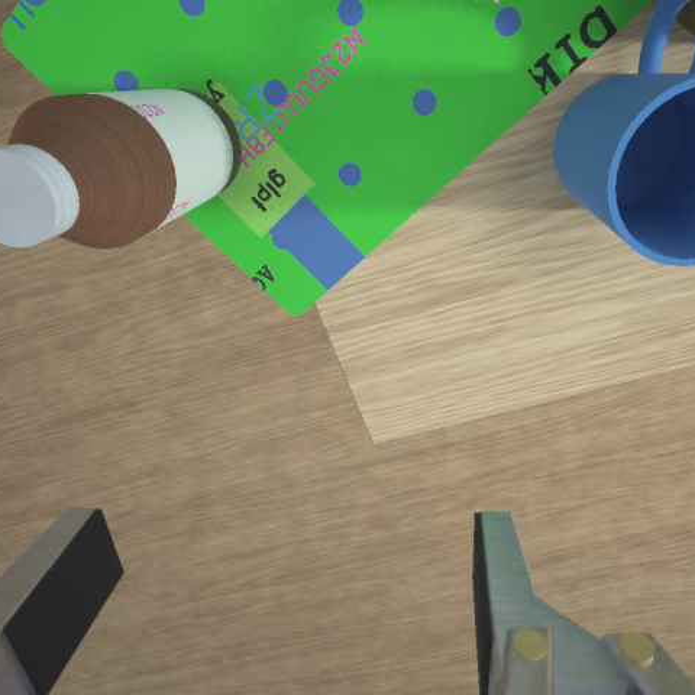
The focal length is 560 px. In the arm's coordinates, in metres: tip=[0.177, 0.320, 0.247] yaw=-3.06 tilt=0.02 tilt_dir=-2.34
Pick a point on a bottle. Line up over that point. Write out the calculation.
Bottle: pixel (100, 167)
Spot straight below the gripper: (382, 238)
Offset right in the picture ≈ -0.086 m
Offset up in the picture ≈ 0.058 m
Picture right, in the arm's axes = (cos(yaw), sin(yaw)) = (cos(-3.06), sin(-3.06)) = (-0.997, -0.082)
Picture up, in the arm's axes = (-sin(yaw), cos(yaw)) = (0.082, -0.997)
Move = offset right * picture right + offset up * picture up = -0.086 * (-0.997, -0.082) + 0.058 * (0.082, -0.997) = (0.090, -0.051) m
New position = tip + move = (0.177, 0.320) + (0.090, -0.051) = (0.267, 0.269) m
Length of the move = sqrt(0.090^2 + (-0.051)^2) = 0.103 m
Lined up before the move (within 0.02 m)? 0.103 >= 0.02, so no
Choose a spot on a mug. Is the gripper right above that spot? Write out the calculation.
Mug: pixel (682, 151)
Spot straight below the gripper: (382, 238)
Offset right in the picture ≈ 0.160 m
Offset up in the picture ≈ 0.046 m
Picture right, in the arm's axes = (cos(yaw), sin(yaw)) = (cos(-3.06), sin(-3.06)) = (-0.997, -0.082)
Picture up, in the arm's axes = (-sin(yaw), cos(yaw)) = (0.082, -0.997)
Move = offset right * picture right + offset up * picture up = 0.160 * (-0.997, -0.082) + 0.046 * (0.082, -0.997) = (-0.156, -0.059) m
New position = tip + move = (0.177, 0.320) + (-0.156, -0.059) = (0.021, 0.261) m
Length of the move = sqrt((-0.156)^2 + (-0.059)^2) = 0.167 m
Lined up (within 0.02 m)? 0.167 >= 0.02, so no
